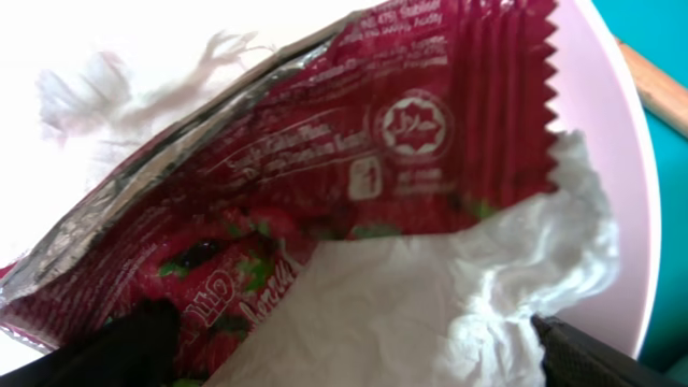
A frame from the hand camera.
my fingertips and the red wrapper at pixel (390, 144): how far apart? roughly 5.4 centimeters
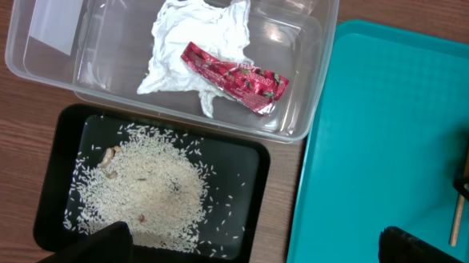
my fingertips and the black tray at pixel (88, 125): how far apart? roughly 35.3 centimeters
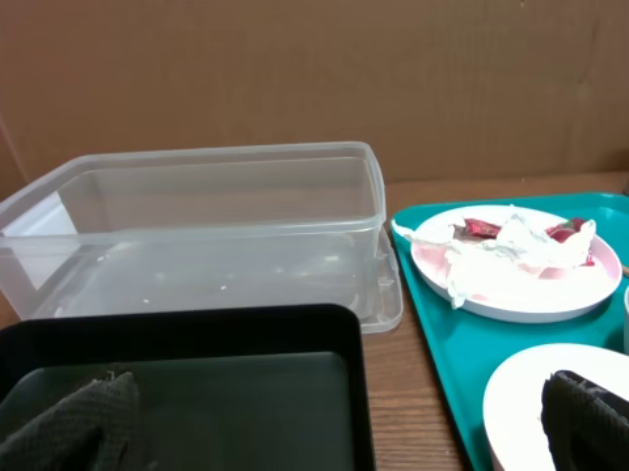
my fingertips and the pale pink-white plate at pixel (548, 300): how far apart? roughly 32.2 centimeters
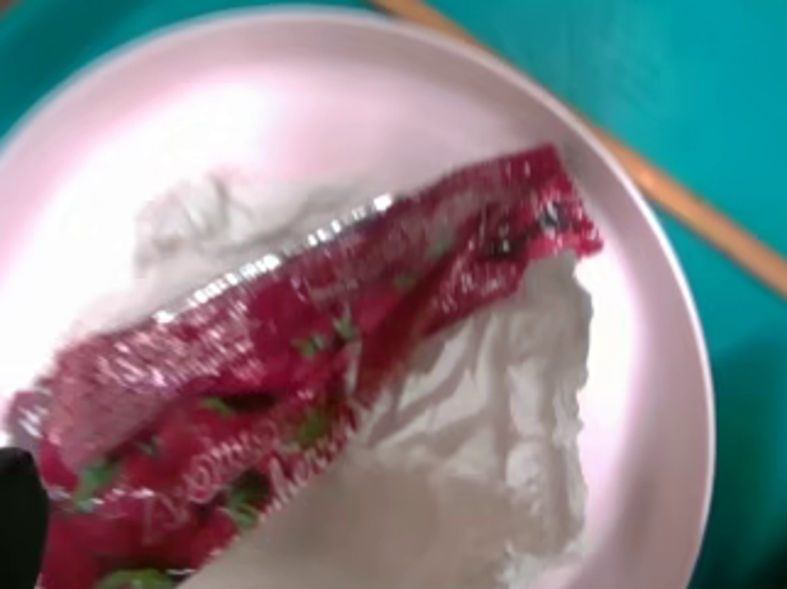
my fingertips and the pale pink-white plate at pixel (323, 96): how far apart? roughly 11.2 centimeters
